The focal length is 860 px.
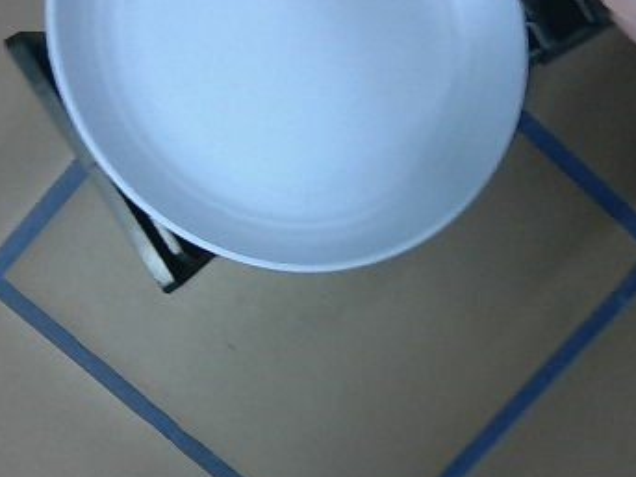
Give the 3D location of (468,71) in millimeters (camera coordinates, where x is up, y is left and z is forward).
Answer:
(71, -64, 359)

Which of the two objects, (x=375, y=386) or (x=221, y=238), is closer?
(x=221, y=238)

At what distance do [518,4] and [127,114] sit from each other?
0.164m

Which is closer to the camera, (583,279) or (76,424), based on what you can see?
(583,279)

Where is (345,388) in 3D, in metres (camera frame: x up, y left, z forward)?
(-0.073, -0.014, 0.421)

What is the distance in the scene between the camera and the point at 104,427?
1.424 ft

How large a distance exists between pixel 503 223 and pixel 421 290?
0.050 meters

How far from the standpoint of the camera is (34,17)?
400mm

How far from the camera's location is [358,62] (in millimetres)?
371

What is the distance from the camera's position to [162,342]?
0.423 meters

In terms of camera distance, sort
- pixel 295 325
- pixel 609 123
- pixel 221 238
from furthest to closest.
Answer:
pixel 295 325 > pixel 609 123 > pixel 221 238

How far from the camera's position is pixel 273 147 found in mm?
378

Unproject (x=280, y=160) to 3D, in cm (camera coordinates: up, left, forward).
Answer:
(3.4, 1.6, 37.8)

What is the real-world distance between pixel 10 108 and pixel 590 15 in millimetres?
262

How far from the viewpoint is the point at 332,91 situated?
0.374 m

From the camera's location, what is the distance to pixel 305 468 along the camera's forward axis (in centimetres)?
43.0

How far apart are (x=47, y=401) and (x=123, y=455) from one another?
1.76 inches

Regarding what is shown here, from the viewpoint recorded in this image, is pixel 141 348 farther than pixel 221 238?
Yes

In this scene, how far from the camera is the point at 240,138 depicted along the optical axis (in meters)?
0.377

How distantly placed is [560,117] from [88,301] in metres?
0.238

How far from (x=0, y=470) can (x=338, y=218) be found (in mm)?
215

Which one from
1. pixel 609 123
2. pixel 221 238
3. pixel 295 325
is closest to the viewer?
pixel 221 238

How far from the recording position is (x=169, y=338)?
0.423 metres
